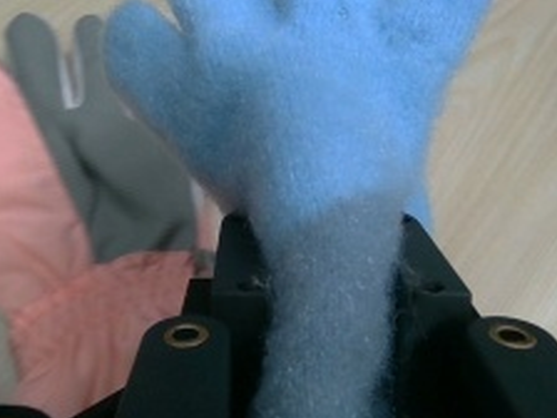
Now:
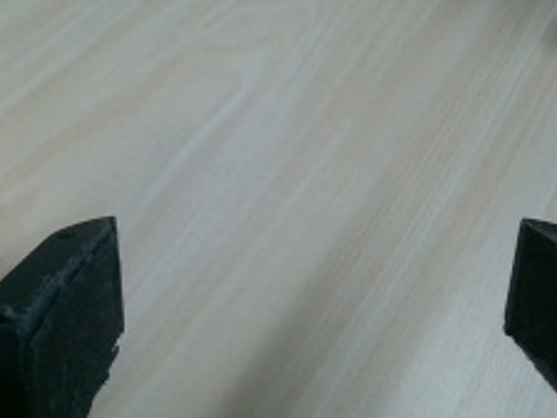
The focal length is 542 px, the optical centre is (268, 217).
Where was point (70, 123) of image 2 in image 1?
hidden
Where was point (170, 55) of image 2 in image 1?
hidden
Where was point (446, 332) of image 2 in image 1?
out of view
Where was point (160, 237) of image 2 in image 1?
hidden
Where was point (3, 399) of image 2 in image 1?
on the gripper
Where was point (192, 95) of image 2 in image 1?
hidden
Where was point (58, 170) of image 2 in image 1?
hidden
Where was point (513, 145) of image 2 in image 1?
out of view
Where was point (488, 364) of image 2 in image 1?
out of view
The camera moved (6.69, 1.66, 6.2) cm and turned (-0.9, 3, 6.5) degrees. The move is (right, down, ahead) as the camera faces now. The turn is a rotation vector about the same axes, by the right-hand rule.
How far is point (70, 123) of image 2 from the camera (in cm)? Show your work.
In image 1: hidden, so can't triangulate
Depth ≈ 19.7 cm
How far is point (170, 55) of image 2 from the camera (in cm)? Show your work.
In image 1: hidden, so can't triangulate
Depth ≈ 21.8 cm
